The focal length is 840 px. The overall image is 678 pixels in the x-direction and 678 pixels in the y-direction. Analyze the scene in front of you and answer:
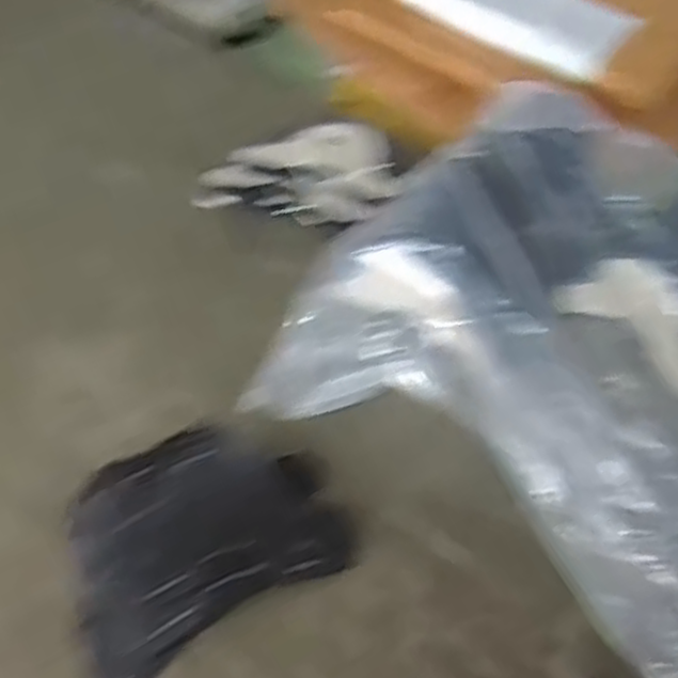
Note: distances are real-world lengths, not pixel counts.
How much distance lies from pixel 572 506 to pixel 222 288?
1.086 ft

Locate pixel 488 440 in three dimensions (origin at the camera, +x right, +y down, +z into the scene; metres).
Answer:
(0.090, 0.061, 0.496)

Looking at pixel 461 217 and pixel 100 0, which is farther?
pixel 100 0

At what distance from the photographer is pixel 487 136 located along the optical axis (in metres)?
0.621

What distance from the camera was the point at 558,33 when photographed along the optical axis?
2.589ft

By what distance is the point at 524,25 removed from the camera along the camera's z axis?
80.6 centimetres

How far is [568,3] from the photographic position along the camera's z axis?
2.555ft

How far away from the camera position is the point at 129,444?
0.587 metres

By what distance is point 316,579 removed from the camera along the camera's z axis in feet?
1.681

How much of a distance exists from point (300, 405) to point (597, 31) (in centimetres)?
46.8

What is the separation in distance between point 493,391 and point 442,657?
157mm

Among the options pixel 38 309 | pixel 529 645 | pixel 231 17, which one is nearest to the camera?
pixel 529 645

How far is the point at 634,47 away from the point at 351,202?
14.65 inches

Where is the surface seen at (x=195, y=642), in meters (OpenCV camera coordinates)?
(-0.080, 0.173, 0.490)

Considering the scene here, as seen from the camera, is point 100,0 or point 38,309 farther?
point 100,0

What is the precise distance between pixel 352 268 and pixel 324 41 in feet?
1.276

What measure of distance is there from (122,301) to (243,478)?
20.4cm

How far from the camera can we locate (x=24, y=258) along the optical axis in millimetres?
669

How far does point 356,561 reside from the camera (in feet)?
1.711

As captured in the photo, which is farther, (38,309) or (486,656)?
(38,309)

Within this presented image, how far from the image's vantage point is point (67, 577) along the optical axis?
1.749 feet

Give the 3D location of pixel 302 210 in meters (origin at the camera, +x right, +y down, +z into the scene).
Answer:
(-0.029, -0.107, 0.708)

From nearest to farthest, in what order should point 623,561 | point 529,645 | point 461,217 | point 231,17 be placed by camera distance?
1. point 623,561
2. point 529,645
3. point 461,217
4. point 231,17
